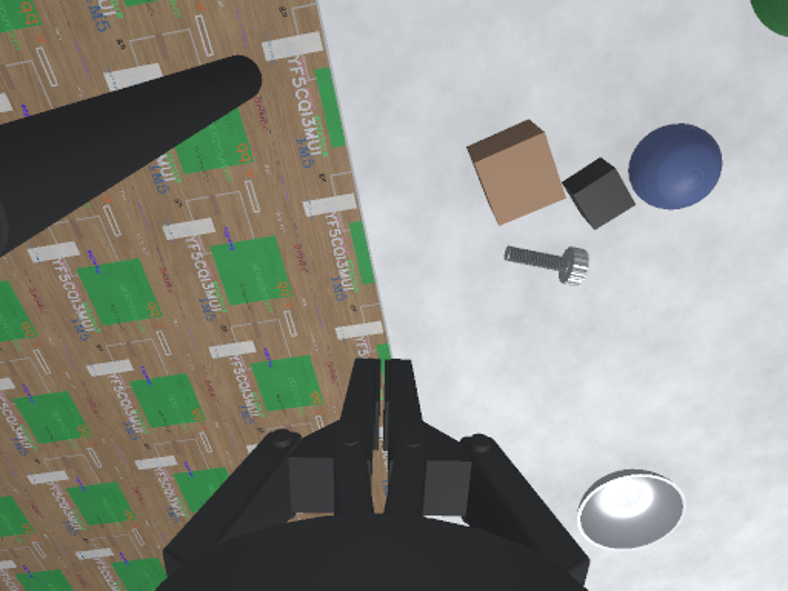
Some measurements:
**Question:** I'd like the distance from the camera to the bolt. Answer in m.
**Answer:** Approximately 0.423 meters.

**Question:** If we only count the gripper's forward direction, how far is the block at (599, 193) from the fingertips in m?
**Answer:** It's 0.240 meters.

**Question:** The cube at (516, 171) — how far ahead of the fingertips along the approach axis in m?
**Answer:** Roughly 0.225 meters.

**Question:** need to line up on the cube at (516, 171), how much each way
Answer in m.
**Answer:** You'd go 0.083 meters to the right and 0.010 meters up.

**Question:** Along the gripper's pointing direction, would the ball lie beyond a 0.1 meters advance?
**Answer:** yes

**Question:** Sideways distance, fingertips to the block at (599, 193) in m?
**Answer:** It comes to 0.144 meters to the right.

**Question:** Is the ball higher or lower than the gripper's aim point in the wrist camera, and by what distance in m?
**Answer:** Estimate: 0.014 meters up.

